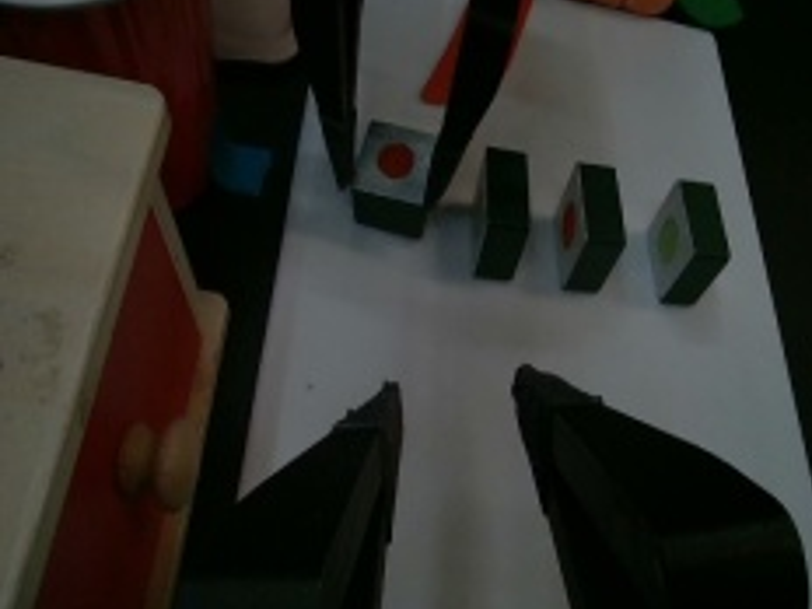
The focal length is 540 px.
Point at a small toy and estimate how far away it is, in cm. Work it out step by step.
Pixel: (687, 239)
Endpoints: (653, 248), (725, 236)
Apparent size = sqrt((725 - 653)^2 + (248 - 236)^2) = 73 px
Physical size ≈ 3.7 cm
Depth = focal length * physical size / apparent size = 540 * 3.7 / 73 = 27.4 cm
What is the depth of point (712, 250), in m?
0.255
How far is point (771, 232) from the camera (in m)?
0.316
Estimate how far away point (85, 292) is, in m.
0.137
